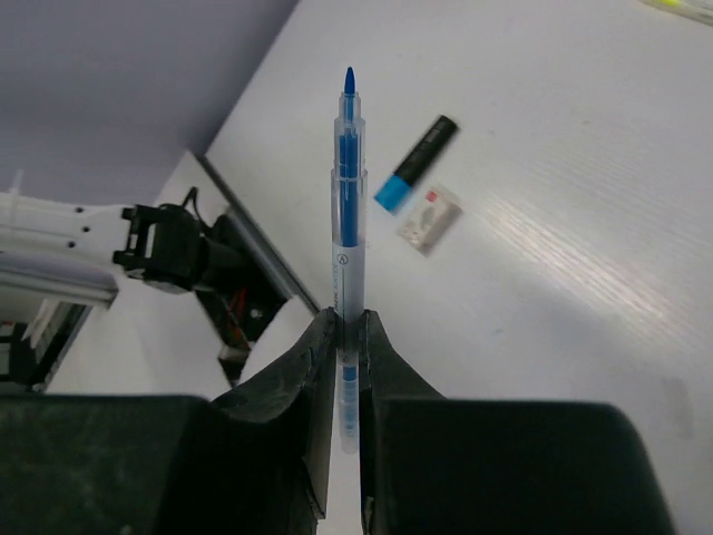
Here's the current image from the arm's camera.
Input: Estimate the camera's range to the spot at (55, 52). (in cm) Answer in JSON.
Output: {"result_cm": 56.5}
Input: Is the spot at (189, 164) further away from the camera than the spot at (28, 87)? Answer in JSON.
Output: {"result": true}
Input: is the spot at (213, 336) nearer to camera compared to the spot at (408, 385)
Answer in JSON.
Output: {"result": false}
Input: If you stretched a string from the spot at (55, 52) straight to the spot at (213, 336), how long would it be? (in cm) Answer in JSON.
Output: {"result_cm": 42.4}
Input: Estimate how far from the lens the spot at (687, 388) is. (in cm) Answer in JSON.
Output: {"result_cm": 26.4}
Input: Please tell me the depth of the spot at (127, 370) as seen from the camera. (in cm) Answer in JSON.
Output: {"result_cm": 68.4}
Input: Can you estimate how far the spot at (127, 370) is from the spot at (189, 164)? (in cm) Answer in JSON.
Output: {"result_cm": 34.4}
